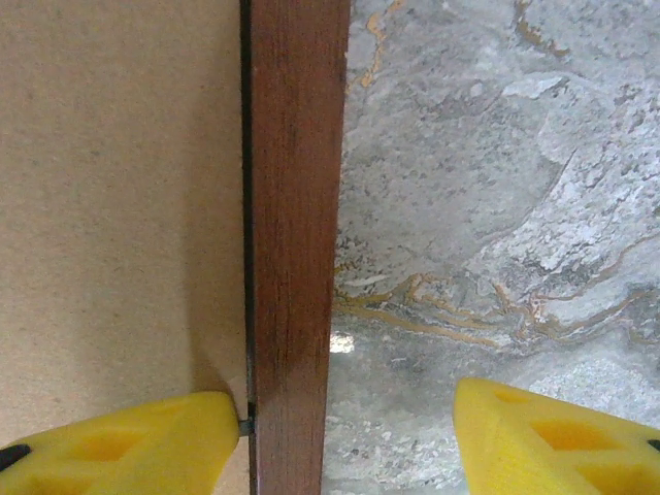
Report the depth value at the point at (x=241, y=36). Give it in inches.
About 2.9 inches from the camera.
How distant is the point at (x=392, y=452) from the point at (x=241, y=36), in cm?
Looks like 11.5 centimeters.
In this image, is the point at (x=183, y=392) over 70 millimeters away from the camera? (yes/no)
Yes
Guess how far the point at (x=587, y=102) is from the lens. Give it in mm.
The point at (x=587, y=102) sits about 94 millimeters away.
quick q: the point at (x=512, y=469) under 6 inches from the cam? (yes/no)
Yes
